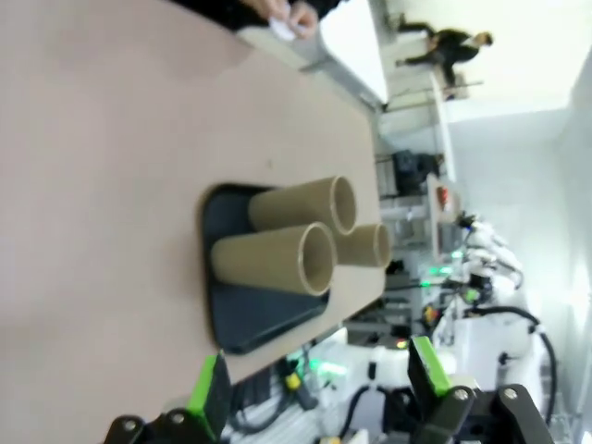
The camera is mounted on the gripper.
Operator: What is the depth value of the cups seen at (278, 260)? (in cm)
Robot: 38.1 centimetres.
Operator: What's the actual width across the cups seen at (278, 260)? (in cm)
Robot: 7.4 centimetres.
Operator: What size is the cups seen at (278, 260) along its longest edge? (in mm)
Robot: 167 millimetres.
